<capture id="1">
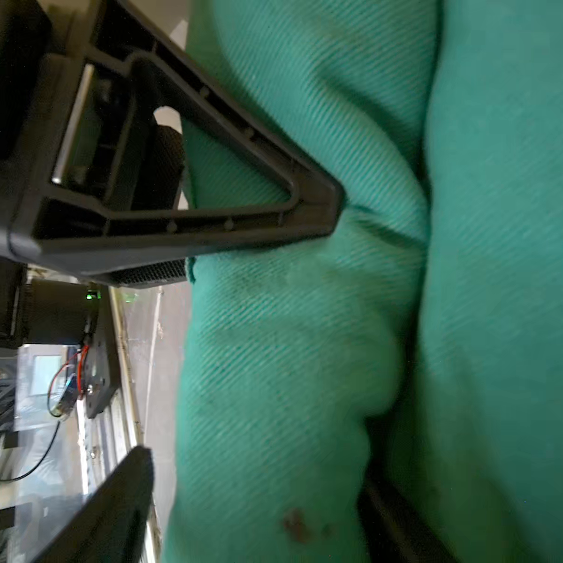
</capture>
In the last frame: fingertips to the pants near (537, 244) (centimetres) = 8.8
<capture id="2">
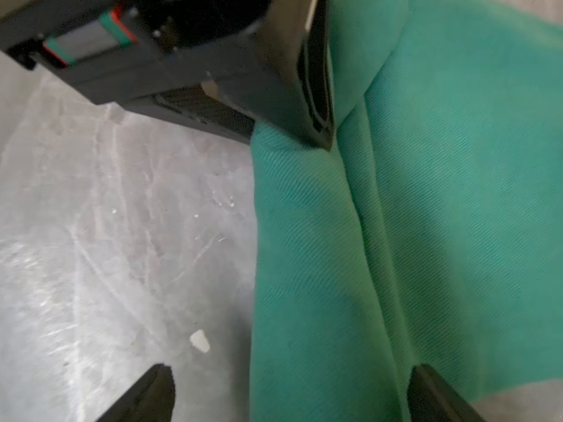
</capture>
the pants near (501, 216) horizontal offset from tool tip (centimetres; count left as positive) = -11.8
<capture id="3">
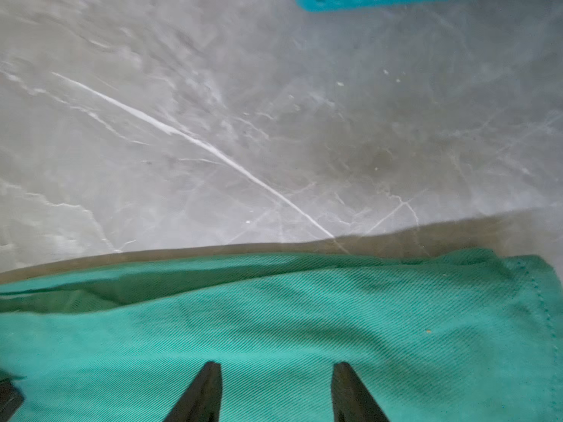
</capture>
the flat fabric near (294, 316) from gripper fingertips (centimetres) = 8.2
